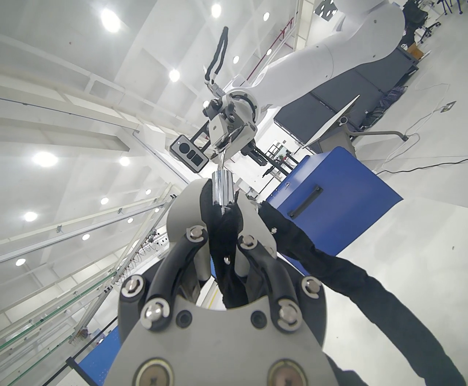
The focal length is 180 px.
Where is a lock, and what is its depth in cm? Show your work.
Position in the image: (223, 186)
Edges: (212, 187), (233, 186)
Size in the image = sqrt((233 - 212)^2 + (187 - 186)^2) = 21 px
Physical size: about 1.5 cm
Depth = focal length * physical size / size in the image = 180 * 1.5 / 21 = 12.9 cm
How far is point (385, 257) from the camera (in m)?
0.370
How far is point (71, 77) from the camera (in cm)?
317.8
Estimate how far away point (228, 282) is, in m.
0.108
